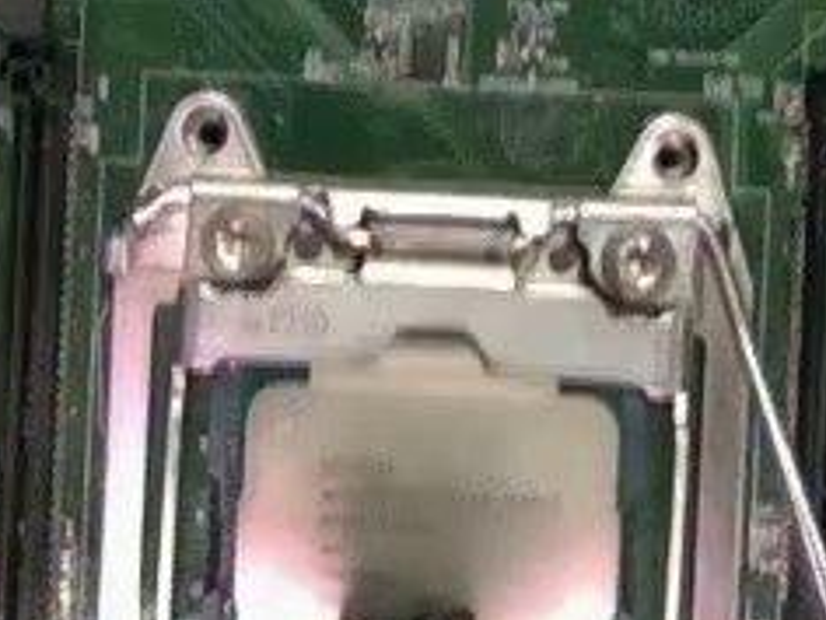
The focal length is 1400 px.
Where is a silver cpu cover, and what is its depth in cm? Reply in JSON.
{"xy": [446, 373], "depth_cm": 15.9}
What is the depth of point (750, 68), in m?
0.166
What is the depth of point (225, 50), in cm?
16.7
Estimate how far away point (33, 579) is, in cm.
16.4
